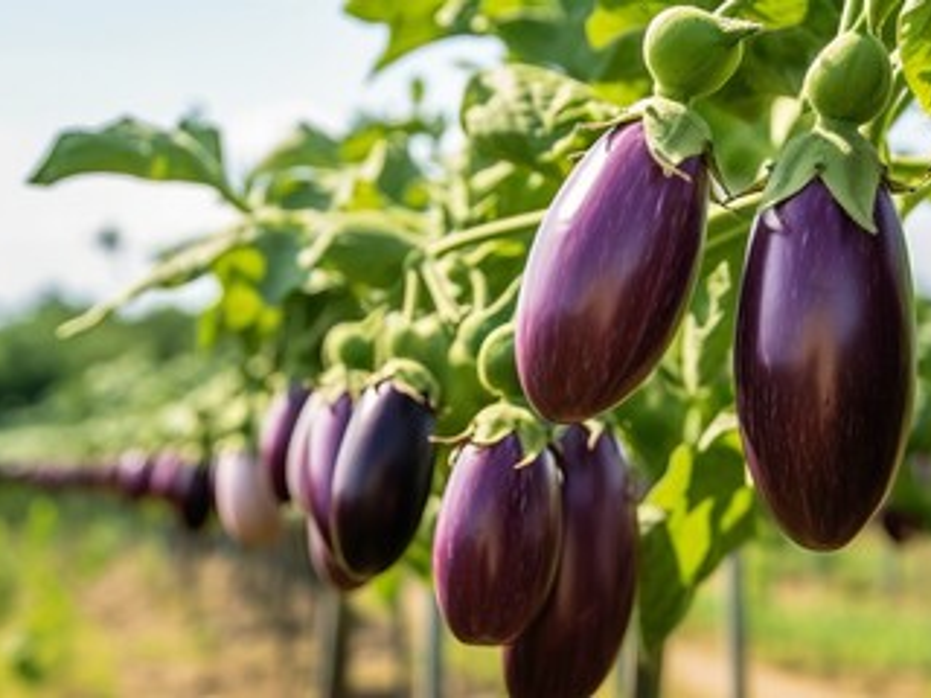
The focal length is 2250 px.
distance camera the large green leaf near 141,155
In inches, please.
Around 54.0 inches
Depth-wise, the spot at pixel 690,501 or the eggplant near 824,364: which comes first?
The eggplant near 824,364
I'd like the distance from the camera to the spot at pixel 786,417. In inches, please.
Around 30.7 inches
